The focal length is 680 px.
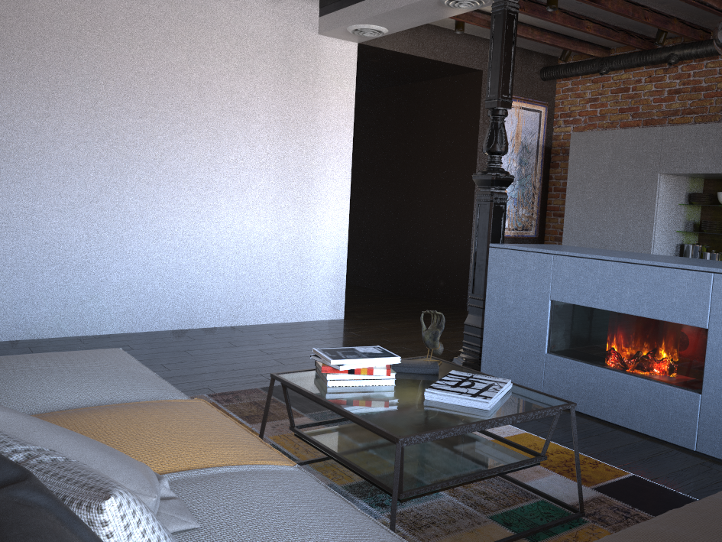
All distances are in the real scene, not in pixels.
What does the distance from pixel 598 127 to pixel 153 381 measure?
5.78 m

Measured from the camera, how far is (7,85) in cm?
440

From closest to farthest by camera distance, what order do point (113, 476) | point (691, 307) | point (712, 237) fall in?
point (113, 476) → point (691, 307) → point (712, 237)

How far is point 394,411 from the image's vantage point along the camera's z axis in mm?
2086

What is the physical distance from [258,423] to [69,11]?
3183 millimetres

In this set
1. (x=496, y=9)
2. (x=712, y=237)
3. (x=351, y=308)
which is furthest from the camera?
(x=351, y=308)

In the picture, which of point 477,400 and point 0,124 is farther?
point 0,124

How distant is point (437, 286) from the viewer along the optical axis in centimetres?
732

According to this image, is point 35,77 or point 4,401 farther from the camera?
point 35,77

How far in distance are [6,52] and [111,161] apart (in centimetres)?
92

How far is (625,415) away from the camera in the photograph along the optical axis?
331 cm

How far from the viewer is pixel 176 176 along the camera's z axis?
16.7 ft

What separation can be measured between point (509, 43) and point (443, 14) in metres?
0.81

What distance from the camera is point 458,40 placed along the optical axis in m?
6.49

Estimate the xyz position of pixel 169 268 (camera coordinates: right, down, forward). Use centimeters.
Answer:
(-144, -2, 514)

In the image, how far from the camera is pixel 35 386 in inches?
87.4

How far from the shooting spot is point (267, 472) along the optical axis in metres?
1.63

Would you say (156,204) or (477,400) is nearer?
(477,400)

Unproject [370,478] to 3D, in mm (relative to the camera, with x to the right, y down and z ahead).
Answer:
(28, 626, 2052)

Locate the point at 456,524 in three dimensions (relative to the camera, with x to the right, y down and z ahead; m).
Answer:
(0.31, 0.83, 2.22)

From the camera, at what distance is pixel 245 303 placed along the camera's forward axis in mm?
5524

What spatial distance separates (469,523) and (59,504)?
178 cm

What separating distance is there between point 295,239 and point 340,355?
11.2 feet
